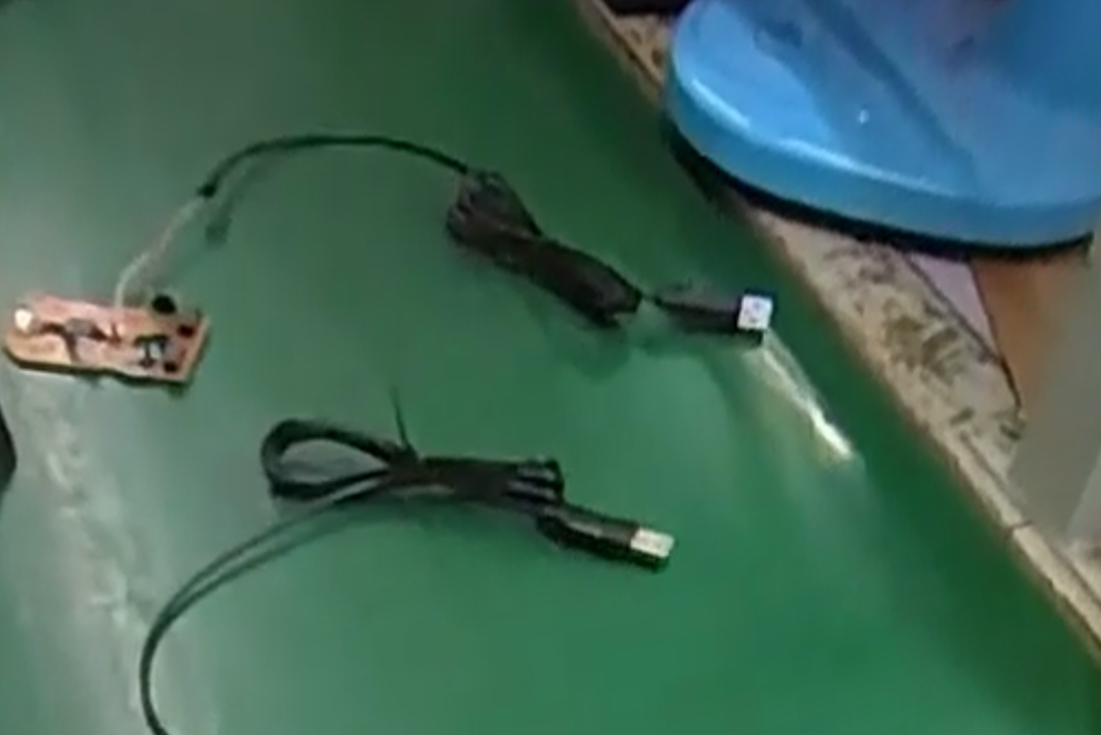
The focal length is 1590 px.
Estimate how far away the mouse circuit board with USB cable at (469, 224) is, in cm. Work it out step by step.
Edge pixels: (10, 355), (772, 296)
Actual size: about 30.3 cm
Apparent size = sqrt((772 - 10)^2 + (355 - 296)^2) = 764 px
Distance from the camera = focal length * actual size / apparent size = 1590 * 30.3 / 764 = 63.1 cm
